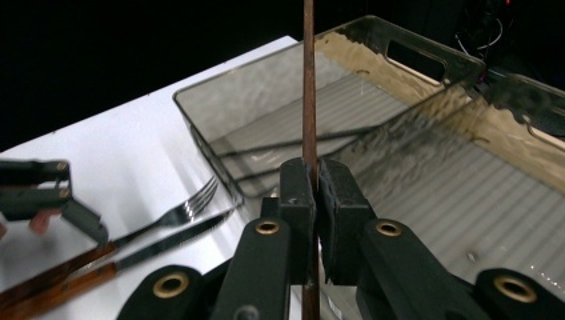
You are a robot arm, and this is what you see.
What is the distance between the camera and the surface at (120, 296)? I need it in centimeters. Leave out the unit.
23.0
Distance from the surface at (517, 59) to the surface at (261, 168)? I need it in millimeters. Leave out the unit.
1642
